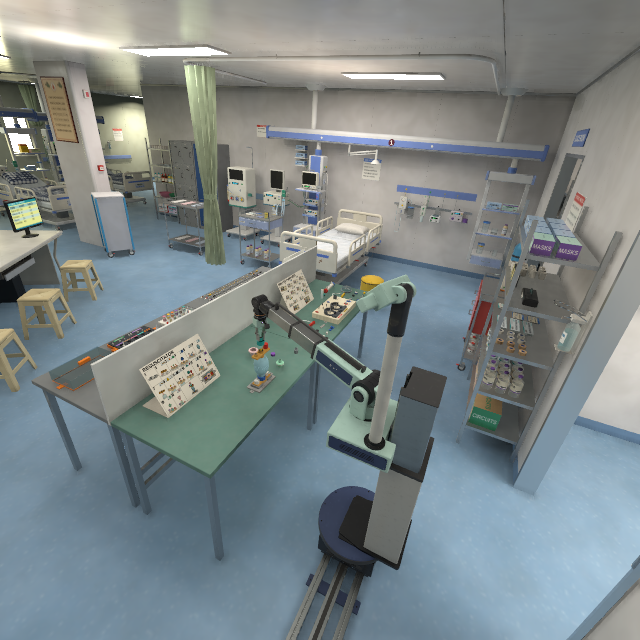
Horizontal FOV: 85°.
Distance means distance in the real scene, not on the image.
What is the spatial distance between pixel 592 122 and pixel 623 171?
1759 mm

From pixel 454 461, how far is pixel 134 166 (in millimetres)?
15218

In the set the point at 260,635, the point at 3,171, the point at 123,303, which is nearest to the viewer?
the point at 260,635

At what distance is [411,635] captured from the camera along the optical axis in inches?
68.20

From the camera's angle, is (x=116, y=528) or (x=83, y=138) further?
(x=83, y=138)

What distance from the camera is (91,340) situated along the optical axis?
382.0 cm

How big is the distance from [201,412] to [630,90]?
11.745 ft

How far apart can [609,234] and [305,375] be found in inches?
101.94

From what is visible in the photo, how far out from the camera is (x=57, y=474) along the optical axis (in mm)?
2380

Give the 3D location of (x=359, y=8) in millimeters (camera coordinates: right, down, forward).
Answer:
(243, -1917, 2145)

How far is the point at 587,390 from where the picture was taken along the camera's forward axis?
2026mm

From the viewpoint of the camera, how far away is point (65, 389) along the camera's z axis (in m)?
1.997

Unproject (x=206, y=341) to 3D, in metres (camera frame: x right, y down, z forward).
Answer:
(-0.766, 0.145, 2.350)

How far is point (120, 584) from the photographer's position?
1.843 metres

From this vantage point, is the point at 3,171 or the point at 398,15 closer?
the point at 398,15

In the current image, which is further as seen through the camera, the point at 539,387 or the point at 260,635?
the point at 539,387

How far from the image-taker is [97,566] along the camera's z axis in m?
1.910

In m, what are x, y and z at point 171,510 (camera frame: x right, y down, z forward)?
(-0.942, 1.209, 2.211)

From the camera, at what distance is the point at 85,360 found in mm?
2102

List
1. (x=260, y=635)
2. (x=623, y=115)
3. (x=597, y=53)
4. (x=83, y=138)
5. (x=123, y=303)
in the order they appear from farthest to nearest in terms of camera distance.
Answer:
(x=83, y=138), (x=123, y=303), (x=597, y=53), (x=623, y=115), (x=260, y=635)

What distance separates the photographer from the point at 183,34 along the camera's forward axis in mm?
3098

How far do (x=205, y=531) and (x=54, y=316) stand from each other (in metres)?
2.983

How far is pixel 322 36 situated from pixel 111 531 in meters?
3.861
